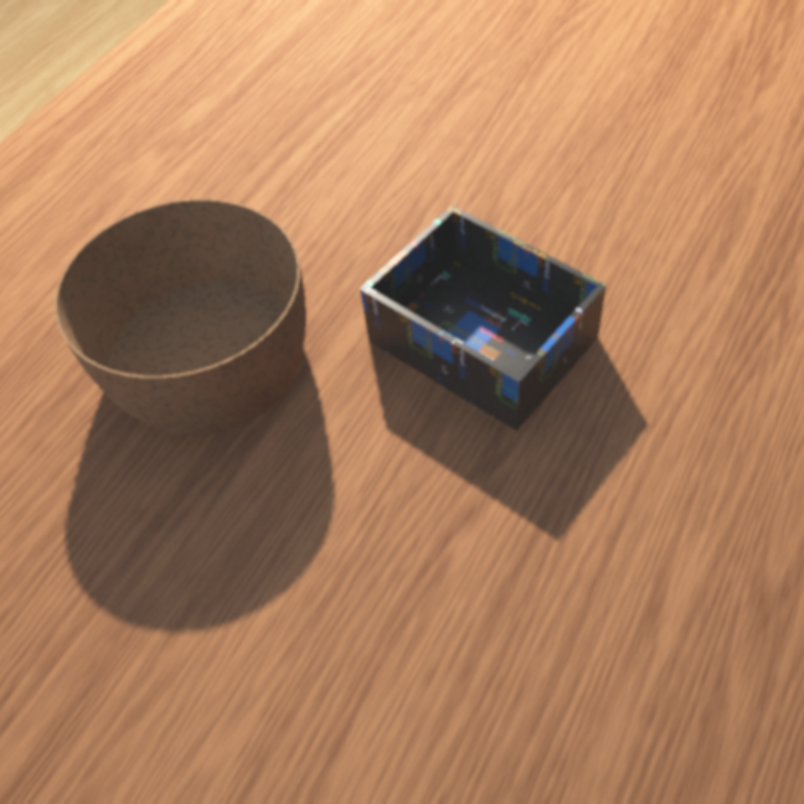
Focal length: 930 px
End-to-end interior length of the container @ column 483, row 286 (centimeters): 9.6 centimetres
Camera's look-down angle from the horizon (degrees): 54 deg
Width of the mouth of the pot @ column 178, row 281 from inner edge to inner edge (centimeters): 12.0 centimetres
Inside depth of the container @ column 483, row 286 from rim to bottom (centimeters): 4.0 centimetres
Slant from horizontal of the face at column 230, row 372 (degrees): 89 deg
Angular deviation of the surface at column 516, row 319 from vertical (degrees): 90 deg
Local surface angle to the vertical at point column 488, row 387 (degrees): 0 deg
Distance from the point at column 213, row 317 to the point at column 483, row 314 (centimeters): 15.3 centimetres
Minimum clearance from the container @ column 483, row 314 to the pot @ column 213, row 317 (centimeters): 2.9 centimetres
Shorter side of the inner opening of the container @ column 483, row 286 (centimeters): 7.3 centimetres
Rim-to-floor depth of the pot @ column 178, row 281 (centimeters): 5.6 centimetres
